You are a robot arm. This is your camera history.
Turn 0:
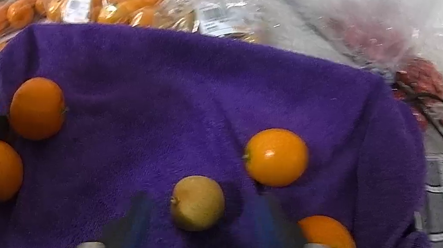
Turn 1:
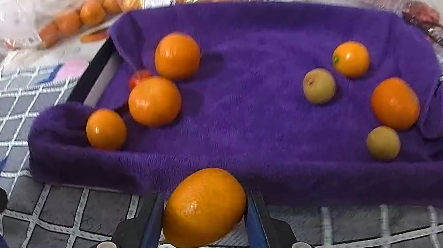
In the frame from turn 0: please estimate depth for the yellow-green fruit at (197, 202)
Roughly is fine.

around 0.12 m

